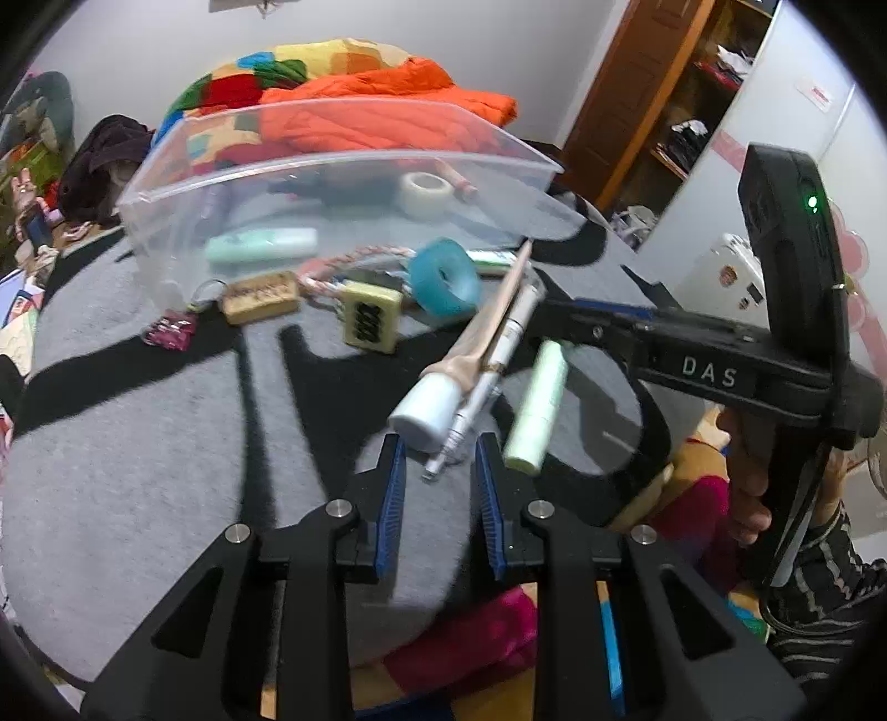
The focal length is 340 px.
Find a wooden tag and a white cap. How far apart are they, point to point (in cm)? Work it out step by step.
Wooden tag: pixel (258, 296), depth: about 15.3 cm
White cap: pixel (444, 382), depth: about 13.1 cm
Gap across the image: about 10.3 cm
Depth gap = 15.3 - 13.1 = 2.2 cm
Straight-line distance = sqrt(gap across the image^2 + depth gap^2) = sqrt(10.3^2 + 2.2^2) = 10.5 cm
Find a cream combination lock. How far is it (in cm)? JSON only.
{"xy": [369, 321], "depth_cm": 14.7}
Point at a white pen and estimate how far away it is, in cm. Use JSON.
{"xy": [488, 376], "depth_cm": 14.9}
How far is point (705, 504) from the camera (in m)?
0.191
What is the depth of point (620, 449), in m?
0.152
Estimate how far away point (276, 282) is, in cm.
16.1
